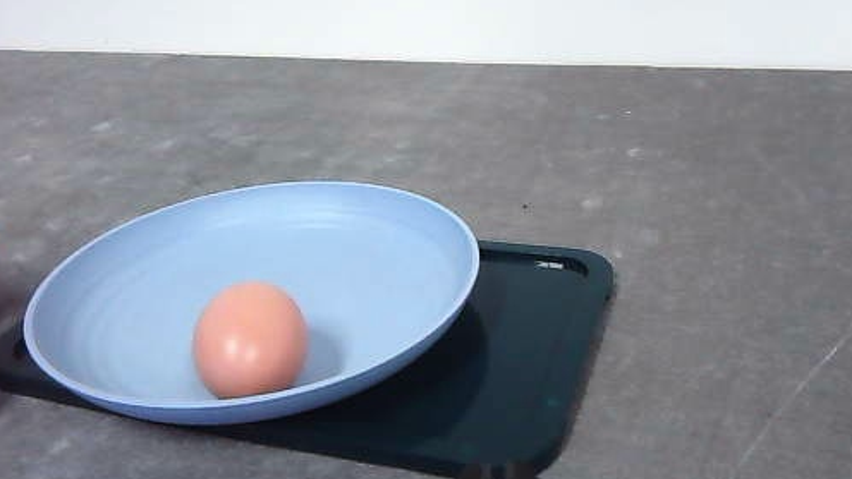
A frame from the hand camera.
[request] What's the actual width across the pinkish-tan egg located at x=251, y=328?
[reply] About 1.7 inches
